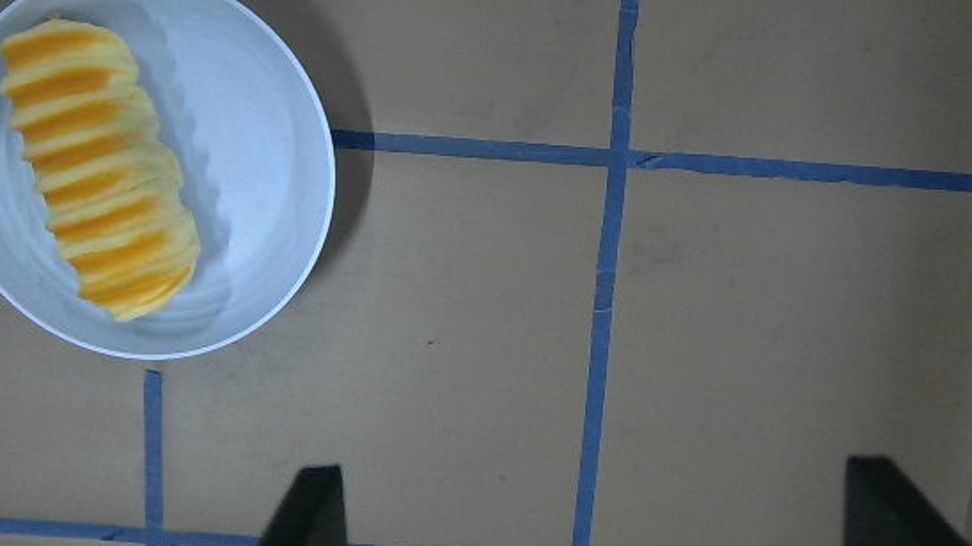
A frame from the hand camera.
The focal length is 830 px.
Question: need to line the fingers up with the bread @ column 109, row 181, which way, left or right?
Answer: left

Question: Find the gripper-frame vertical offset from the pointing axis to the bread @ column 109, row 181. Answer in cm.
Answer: up: 3.1

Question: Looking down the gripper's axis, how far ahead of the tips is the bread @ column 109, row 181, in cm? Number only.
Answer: 24.5

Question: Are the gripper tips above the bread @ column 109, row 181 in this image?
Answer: no

